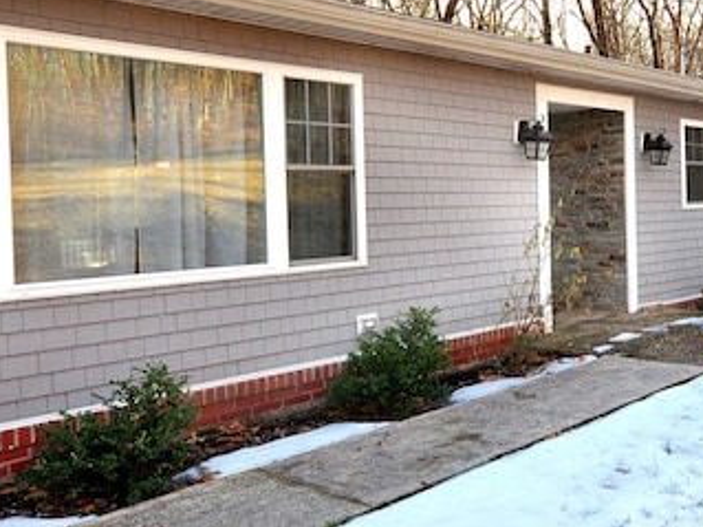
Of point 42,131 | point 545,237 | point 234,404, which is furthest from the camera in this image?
point 545,237

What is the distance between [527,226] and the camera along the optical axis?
21.5ft

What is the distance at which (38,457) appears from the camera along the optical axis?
12.1 feet

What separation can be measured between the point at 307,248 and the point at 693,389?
2773 mm

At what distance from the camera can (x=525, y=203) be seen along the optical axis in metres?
6.53

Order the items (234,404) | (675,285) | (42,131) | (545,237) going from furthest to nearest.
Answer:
(675,285)
(545,237)
(234,404)
(42,131)

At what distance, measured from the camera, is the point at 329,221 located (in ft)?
17.0

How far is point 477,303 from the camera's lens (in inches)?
243

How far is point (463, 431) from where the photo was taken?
14.0ft

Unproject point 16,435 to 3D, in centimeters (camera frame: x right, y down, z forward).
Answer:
(-169, 85, 386)

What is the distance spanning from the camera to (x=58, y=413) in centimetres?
399

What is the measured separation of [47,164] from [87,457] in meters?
1.52

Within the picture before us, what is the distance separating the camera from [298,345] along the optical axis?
16.4 feet

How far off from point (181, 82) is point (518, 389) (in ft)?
10.0

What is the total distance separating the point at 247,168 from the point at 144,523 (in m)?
2.26

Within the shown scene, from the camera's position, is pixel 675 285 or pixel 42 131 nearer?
pixel 42 131

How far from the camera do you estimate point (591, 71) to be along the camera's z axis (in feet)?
21.7

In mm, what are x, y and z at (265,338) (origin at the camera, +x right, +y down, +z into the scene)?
(-553, 474, 4826)

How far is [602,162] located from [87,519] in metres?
6.28

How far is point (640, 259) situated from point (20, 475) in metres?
6.43

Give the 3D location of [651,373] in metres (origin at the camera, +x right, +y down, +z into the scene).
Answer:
(2.19, 0.79, 5.30)

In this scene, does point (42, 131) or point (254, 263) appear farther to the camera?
point (254, 263)
